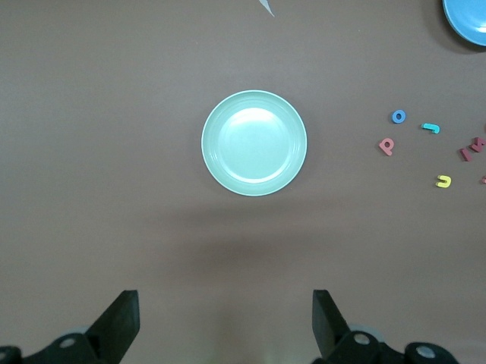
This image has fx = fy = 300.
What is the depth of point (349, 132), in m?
0.570
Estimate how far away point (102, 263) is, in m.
0.613
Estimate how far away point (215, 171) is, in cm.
55.9
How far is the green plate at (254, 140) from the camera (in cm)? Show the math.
Physical span ≈ 19.6 cm
Opposite edges: (254, 90), (254, 196)
Span in the image = 196 - 90 = 106 px
Depth = focal length × physical span / span in the image = 300 × 19.6 / 106 = 55.5 cm
